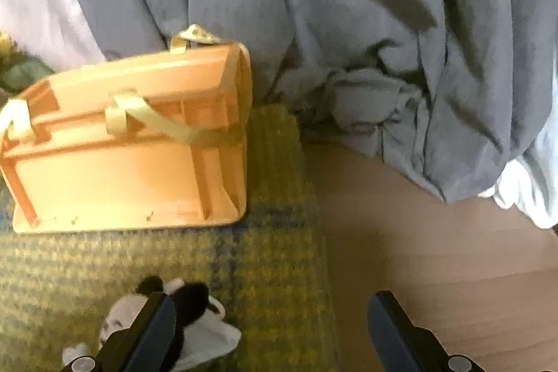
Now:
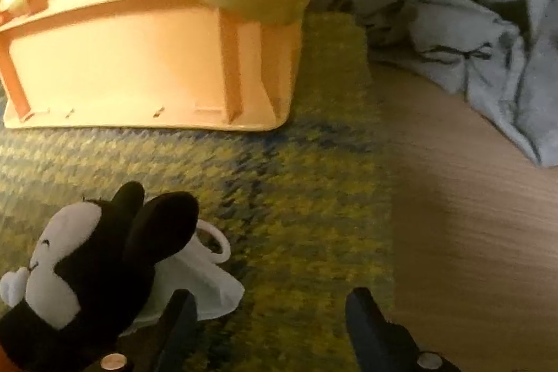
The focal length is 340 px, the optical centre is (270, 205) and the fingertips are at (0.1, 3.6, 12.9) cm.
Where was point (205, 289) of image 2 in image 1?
[217, 337]
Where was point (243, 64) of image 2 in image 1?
[209, 177]
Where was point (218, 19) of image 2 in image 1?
[189, 151]
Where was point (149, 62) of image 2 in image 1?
[139, 181]
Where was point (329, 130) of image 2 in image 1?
[277, 213]
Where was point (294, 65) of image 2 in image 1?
[244, 162]
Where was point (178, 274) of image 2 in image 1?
[200, 332]
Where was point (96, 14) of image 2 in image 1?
[94, 147]
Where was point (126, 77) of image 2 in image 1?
[120, 192]
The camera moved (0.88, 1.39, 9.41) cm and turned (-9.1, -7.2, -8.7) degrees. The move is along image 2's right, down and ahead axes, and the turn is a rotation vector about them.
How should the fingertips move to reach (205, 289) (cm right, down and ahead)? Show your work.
Match in image 1: (217, 337)
Lens distortion: too large to triangulate
Estimated depth ≈ 13.9 cm
Right of the camera ≈ -2.7 cm
Down from the camera ≈ 3.6 cm
Offset = (right, down, depth) − fingertips = (-2.7, 3.6, 13.9) − (0.1, 3.6, 12.9) = (-2.8, 0.0, 1.0) cm
Would closing now pinch that exact spot? maybe
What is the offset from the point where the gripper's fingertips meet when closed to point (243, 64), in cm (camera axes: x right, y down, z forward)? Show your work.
Match in image 1: (209, 177)
Lens distortion: too large to triangulate
Estimated depth ≈ 20.8 cm
Right of the camera ≈ -1.7 cm
Down from the camera ≈ -9.2 cm
Offset = (right, down, depth) − fingertips = (-1.7, -9.2, 20.8) − (0.1, 3.6, 12.9) = (-1.8, -12.8, 7.9) cm
Would closing now pinch that exact spot? no
